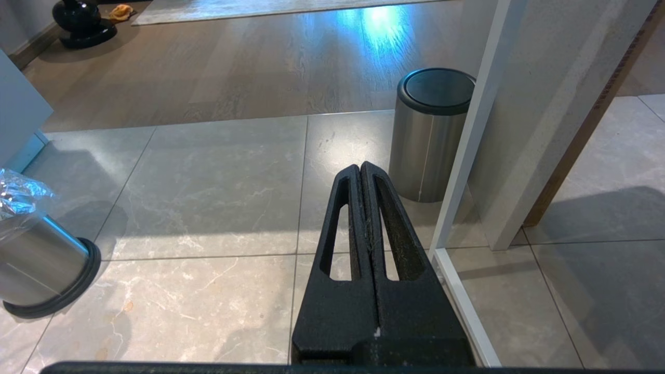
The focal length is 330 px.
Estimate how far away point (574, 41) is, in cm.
49.2
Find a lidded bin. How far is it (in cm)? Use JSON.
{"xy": [431, 129], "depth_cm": 77.6}
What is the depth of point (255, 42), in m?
1.646
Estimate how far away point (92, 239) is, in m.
0.944
